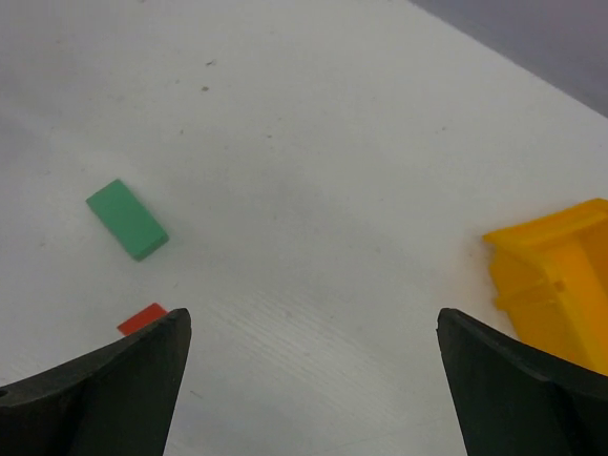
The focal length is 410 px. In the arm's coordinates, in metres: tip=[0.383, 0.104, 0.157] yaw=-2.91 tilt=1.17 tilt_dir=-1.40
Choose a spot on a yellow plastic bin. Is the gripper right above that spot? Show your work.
Yellow plastic bin: at (569, 268)
Where the gripper would land: (283, 345)
Error right in the picture ≈ 0.253 m
Error up in the picture ≈ 0.072 m
Picture right, in the arm's axes = (cos(yaw), sin(yaw)) = (cos(-2.91), sin(-2.91)) = (-0.973, -0.230)
Picture up, in the arm's axes = (-sin(yaw), cos(yaw)) = (0.230, -0.973)
Move = error right · picture right + error up · picture up = 0.253 · (-0.973, -0.230) + 0.072 · (0.230, -0.973) = (-0.230, -0.128) m
Target = tip + move = (0.383, 0.104) + (-0.230, -0.128) = (0.153, -0.024) m
Distance to move = √((-0.230)² + (-0.128)²) = 0.263 m
Lined up (within 0.02 m)? 0.263 ≥ 0.02, so no
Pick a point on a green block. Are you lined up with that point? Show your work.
Green block: at (114, 204)
Where the gripper would land: (283, 345)
Error right in the picture ≈ -0.127 m
Error up in the picture ≈ 0.098 m
Picture right, in the arm's axes = (cos(yaw), sin(yaw)) = (cos(-2.91), sin(-2.91)) = (-0.973, -0.230)
Picture up, in the arm's axes = (-sin(yaw), cos(yaw)) = (0.230, -0.973)
Move = error right · picture right + error up · picture up = -0.127 · (-0.973, -0.230) + 0.098 · (0.230, -0.973) = (0.146, -0.066) m
Target = tip + move = (0.383, 0.104) + (0.146, -0.066) = (0.529, 0.038) m
Distance to move = √(0.146² + (-0.066)²) = 0.160 m
Lined up (within 0.02 m)? 0.160 ≥ 0.02, so no
